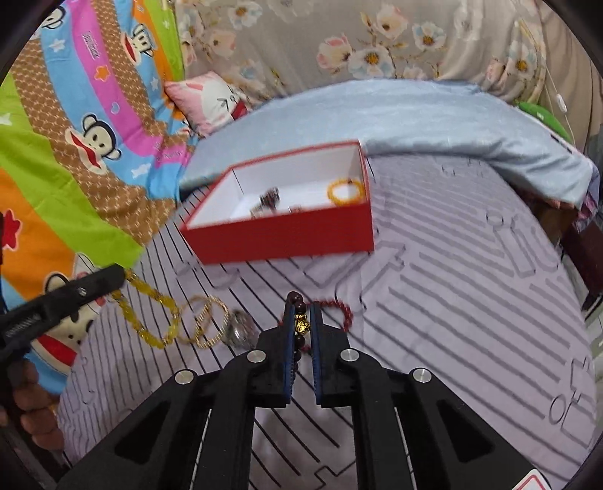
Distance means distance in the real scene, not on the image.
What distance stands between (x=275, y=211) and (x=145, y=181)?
422 mm

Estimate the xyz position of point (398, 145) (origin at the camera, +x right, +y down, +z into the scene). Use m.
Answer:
(0.179, -0.204, 0.381)

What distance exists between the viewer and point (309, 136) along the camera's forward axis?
483 millimetres

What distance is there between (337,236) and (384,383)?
0.184 m

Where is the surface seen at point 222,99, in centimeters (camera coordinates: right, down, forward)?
(-37.3, -71.6, 86.9)

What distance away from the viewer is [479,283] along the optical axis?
0.588ft

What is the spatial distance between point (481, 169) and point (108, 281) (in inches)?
20.81

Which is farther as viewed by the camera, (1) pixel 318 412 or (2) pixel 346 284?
(2) pixel 346 284

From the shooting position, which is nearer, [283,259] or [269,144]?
[283,259]

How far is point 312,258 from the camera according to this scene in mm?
264

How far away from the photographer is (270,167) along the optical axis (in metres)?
0.382

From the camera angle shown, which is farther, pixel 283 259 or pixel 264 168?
pixel 264 168

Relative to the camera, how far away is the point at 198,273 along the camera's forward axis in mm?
300

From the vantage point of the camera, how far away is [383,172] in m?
0.358

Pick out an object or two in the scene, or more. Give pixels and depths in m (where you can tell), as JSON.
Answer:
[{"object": "dark bead bracelet", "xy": [298, 300]}, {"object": "striped sheet", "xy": [471, 302], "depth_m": 0.171}]

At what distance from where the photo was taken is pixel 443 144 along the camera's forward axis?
1.167 ft

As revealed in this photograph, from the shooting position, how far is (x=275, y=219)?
230 millimetres

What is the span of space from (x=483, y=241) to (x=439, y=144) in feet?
0.825
